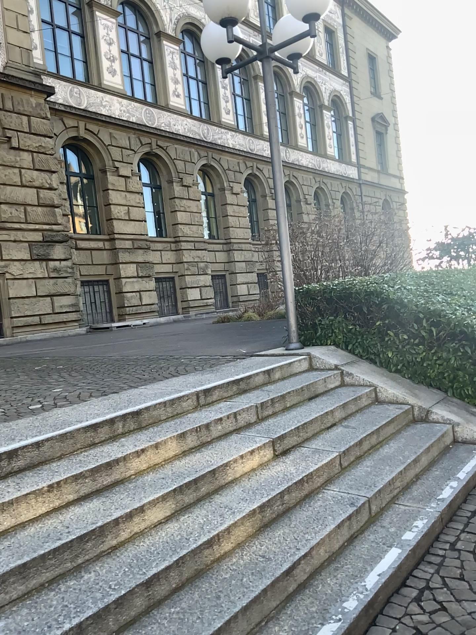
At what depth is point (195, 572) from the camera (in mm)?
2445

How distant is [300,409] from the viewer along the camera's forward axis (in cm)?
427

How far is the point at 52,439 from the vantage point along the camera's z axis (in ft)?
10.1

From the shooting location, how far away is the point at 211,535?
8.46 ft

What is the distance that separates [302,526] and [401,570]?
1.78 feet

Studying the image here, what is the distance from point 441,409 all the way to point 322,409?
122cm

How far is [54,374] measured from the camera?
4992 mm

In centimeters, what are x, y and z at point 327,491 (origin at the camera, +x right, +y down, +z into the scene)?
(56, 113, 329)

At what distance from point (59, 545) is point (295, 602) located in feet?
3.62

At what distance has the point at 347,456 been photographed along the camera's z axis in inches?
146

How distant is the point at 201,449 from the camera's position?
3.43m

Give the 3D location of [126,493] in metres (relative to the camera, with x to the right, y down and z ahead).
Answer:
(-0.58, 0.96, 2.77)

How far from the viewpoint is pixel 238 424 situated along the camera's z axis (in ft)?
12.7

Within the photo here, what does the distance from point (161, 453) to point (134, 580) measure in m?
1.04

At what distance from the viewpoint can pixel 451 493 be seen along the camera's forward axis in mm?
3445

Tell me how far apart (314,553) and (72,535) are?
119 cm

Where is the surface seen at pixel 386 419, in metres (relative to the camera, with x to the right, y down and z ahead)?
(1.24, 0.90, 4.36)
